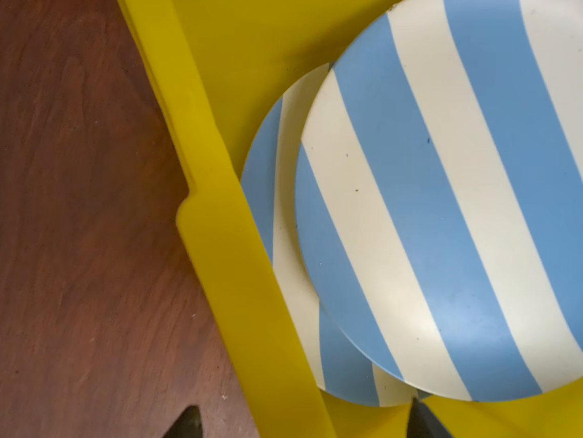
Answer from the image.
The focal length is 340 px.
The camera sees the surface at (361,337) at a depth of 17cm.
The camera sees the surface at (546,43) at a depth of 17cm.
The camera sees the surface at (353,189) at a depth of 17cm.
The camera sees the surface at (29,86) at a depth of 17cm.
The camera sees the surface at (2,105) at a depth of 17cm.
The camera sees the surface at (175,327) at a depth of 18cm.
